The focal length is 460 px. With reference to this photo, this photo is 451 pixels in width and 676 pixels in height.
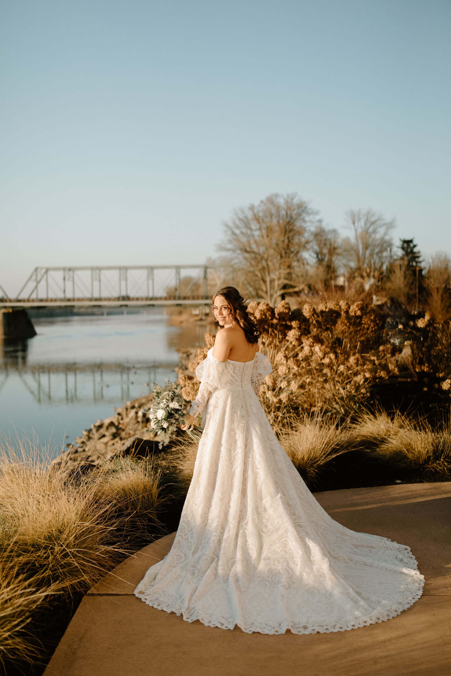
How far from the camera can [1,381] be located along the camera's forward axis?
20.9m

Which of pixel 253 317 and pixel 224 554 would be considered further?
pixel 253 317

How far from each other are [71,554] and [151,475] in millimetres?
1666

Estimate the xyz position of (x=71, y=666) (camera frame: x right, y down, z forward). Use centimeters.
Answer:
(-74, 159, 223)

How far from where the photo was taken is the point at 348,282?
11.9 meters

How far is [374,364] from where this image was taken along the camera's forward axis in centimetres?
691

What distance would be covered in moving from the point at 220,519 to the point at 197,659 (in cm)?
90

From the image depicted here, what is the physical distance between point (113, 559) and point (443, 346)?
6.61 metres

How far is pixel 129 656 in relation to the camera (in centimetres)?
230

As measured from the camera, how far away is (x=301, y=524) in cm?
304

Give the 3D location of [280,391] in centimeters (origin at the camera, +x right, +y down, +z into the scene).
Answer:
(78, 77, 659)

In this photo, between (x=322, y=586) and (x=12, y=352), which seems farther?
(x=12, y=352)

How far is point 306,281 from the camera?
109ft

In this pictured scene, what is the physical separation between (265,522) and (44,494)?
1646mm

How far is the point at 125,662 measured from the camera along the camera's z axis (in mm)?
2254

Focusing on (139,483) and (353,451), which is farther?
(353,451)

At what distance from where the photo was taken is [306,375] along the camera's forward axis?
22.5 feet

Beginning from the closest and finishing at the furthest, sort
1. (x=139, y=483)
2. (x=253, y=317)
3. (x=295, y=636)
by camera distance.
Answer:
(x=295, y=636), (x=139, y=483), (x=253, y=317)

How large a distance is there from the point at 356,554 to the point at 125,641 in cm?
164

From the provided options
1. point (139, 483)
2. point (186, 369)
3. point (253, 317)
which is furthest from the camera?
point (186, 369)

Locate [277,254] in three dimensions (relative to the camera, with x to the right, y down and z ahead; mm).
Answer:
(4151, -6689, 36719)

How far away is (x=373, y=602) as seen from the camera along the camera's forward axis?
8.71 ft

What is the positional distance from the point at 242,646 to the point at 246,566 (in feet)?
1.82
